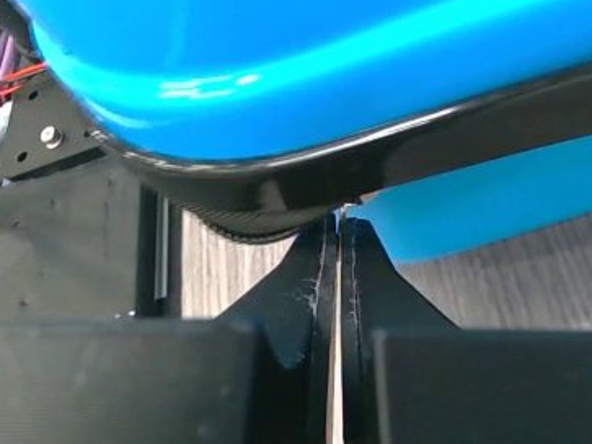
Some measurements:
- farther from lens, the spot at pixel <35, 351> or the spot at pixel <12, 17>: The spot at pixel <12, 17>.
- camera depth of the spot at pixel <160, 226>: 29 centimeters.
- the spot at pixel <450, 193> range from camera: 15 centimeters.
- the spot at pixel <154, 35> z distance from camera: 9 centimeters.
- estimated depth of the spot at pixel <447, 108>: 10 centimeters.
- depth at the spot at pixel <83, 0>: 9 centimeters.
- direct distance the spot at pixel <12, 17>–the spot at pixel <83, 0>: 27 centimeters.
- direct distance the spot at pixel <447, 108>–the spot at pixel <154, 35>: 5 centimeters.
